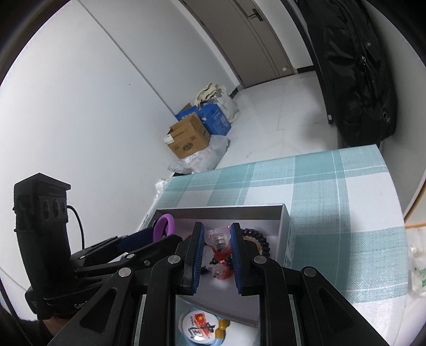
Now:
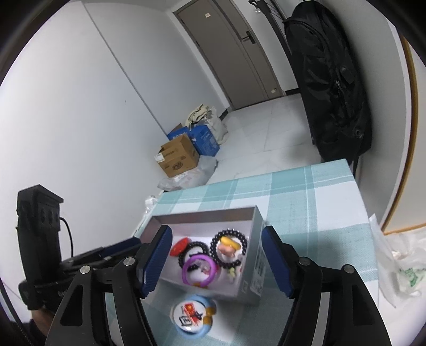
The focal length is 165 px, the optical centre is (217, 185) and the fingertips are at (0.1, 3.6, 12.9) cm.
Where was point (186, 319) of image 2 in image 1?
[196, 330]
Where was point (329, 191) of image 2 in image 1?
[361, 182]
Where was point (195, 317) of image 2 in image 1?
[207, 329]
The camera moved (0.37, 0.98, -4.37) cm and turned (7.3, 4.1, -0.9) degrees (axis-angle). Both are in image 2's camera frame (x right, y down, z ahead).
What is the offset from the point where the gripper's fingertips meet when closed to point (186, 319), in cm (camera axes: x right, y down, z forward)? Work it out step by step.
Match in image 1: (196, 330)
Lens distortion: too large to triangulate
Depth by eye: about 14.2 cm
Right of the camera: about -3.7 cm
Down from the camera: about 15.7 cm
Offset = (right, down, depth) - fingertips = (-3.7, 15.7, 14.2) - (0.1, 3.6, 12.9) = (-3.8, 12.1, 1.3) cm
Would closing now pinch that exact spot? no
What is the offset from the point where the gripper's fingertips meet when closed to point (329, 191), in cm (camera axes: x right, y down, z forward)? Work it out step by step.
Match in image 1: (361, 182)
Lens distortion: too large to triangulate
Depth by eye: about 19.5 cm
Right of the camera: about 15.8 cm
Down from the camera: about 0.9 cm
Offset = (right, down, depth) - fingertips = (15.8, 0.9, 19.5) - (0.1, 3.6, 12.9) = (15.7, -2.7, 6.6) cm
Would closing now pinch that exact spot? no
